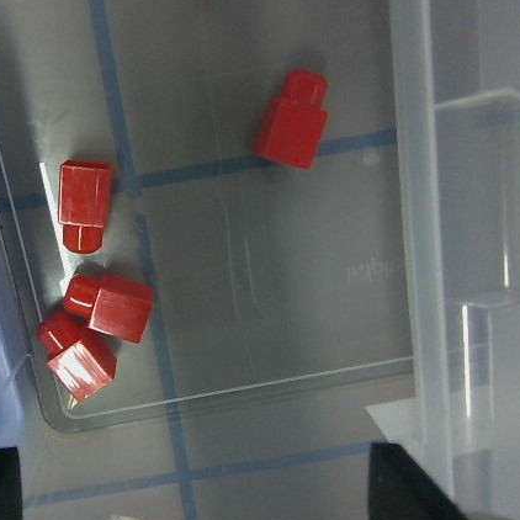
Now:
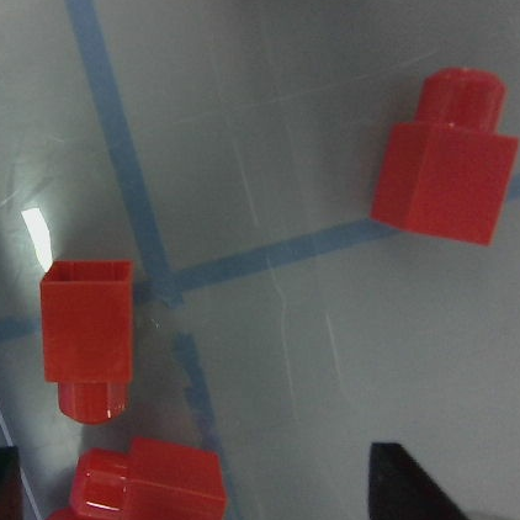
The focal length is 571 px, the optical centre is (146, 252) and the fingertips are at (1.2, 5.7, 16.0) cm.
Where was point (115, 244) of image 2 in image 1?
[103, 155]
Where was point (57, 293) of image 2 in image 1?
[68, 174]
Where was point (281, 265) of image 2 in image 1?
[200, 178]
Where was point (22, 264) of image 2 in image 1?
[47, 162]
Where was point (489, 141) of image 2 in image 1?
[313, 112]
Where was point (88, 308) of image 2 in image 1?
[84, 184]
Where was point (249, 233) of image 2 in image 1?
[183, 156]
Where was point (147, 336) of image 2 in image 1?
[117, 213]
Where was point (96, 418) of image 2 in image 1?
[83, 249]
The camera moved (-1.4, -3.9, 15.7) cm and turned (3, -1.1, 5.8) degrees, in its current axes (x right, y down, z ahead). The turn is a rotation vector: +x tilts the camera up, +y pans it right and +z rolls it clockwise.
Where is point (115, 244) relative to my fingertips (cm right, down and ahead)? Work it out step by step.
In image 1: (103, 155)
Lens distortion: small
Without the rotation = (103, 155) rotated by (-3, 1.1, -5.8) degrees = (106, 190)
Shift in y = 190 − 244 = -54 px
Pixels from centre = 190 − 252 = -62 px
Depth = (focal length × move down − pixels from centre × move ahead) / shift = (571 × (-3.9) − (-62) × 15.7) / (-54) = (-2226.9 − (-973.4)) / (-54) = -1253.5 / (-54) = 23.2 cm
Right of the camera = (x − centre x) × depth / focal length = (115 − 146) × 23.2 / 571 = -1.3 cm
Down from the camera = (y − centre y) × depth / focal length = (244 − 252) × 23.2 / 571 = -0.3 cm
From the fingertips = (right, down, depth) − fingertips = (-1.3, -0.3, 23.2) − (1.2, 5.7, 16.0) = (-2.5, -6.0, 7.2) cm
Between the fingers? no
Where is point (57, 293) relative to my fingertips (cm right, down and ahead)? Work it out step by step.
In image 1: (68, 174)
Lens distortion: small
Without the rotation = (68, 174) rotated by (-3, 1.1, -5.8) degrees = (74, 212)
Shift in y = 212 − 293 = -81 px
Pixels from centre = 212 − 252 = -40 px
Depth = (focal length × move down − pixels from centre × move ahead) / shift = (571 × (-3.9) − (-40) × 15.7) / (-81) = (-2226.9 − (-628)) / (-81) = -1598.9 / (-81) = 19.7 cm
Right of the camera = (x − centre x) × depth / focal length = (57 − 146) × 19.7 / 571 = -3.1 cm
Down from the camera = (y − centre y) × depth / focal length = (293 − 252) × 19.7 / 571 = 1.4 cm
From the fingertips = (right, down, depth) − fingertips = (-3.1, 1.4, 19.7) − (1.2, 5.7, 16.0) = (-4.3, -4.3, 3.7) cm
Between the fingers? no
